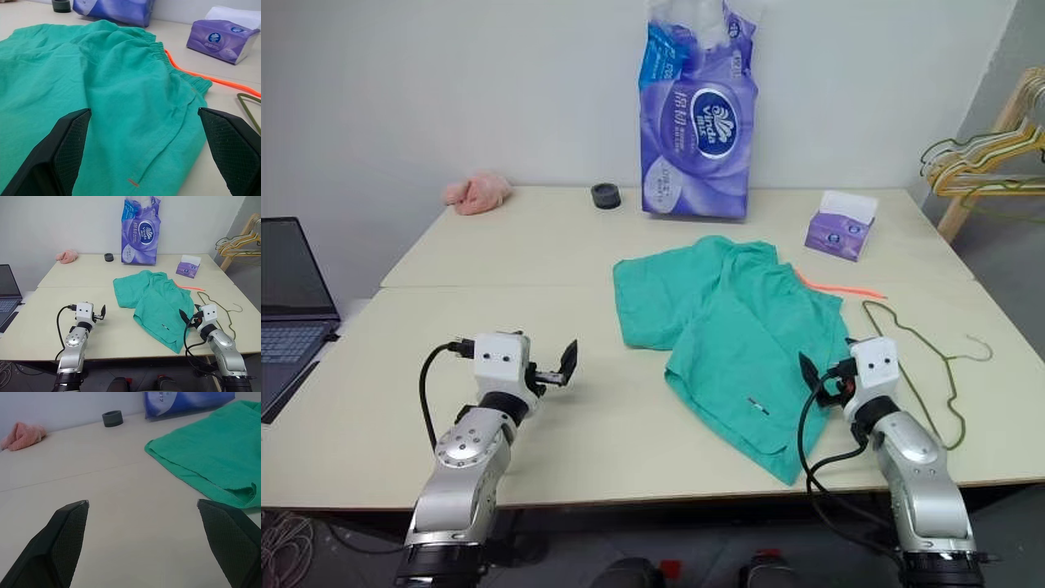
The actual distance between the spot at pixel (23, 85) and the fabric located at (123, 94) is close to 116 millimetres.
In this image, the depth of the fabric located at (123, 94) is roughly 178 millimetres.
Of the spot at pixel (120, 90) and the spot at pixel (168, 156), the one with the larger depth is the spot at pixel (120, 90).
